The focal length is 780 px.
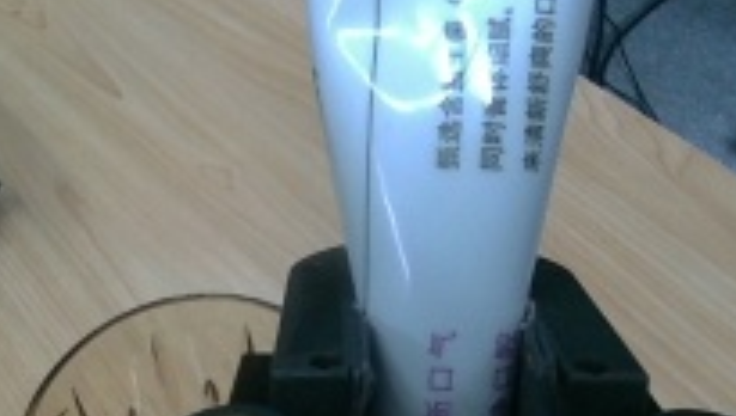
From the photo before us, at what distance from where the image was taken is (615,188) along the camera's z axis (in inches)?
14.58

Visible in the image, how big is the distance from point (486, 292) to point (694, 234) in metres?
0.302

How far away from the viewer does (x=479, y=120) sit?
80 millimetres

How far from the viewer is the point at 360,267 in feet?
0.283

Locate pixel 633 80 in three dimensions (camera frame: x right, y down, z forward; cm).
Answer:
(47.0, -22.3, 142.1)

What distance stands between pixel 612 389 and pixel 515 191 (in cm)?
2.2

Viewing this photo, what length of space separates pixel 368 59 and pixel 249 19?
0.371 m

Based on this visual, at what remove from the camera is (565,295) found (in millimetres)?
92

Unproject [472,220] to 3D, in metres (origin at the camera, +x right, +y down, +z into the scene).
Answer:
(0.011, 0.001, 0.082)

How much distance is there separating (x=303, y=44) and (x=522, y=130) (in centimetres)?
35.4

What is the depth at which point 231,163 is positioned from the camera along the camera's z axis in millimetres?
360

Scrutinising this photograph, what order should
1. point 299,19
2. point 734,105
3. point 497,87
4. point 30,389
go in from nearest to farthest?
point 497,87 < point 30,389 < point 299,19 < point 734,105

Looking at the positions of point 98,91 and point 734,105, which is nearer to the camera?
point 98,91

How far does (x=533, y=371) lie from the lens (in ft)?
0.269

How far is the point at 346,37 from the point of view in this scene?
0.264 ft

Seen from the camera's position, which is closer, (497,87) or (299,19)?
(497,87)

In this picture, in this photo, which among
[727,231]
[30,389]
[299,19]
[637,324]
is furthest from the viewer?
[299,19]

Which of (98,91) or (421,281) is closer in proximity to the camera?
(421,281)

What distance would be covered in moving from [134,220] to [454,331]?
0.271 meters

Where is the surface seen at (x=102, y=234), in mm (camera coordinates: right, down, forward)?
(-112, 12, 326)

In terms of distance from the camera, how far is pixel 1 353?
0.283m

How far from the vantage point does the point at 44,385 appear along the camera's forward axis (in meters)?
0.169
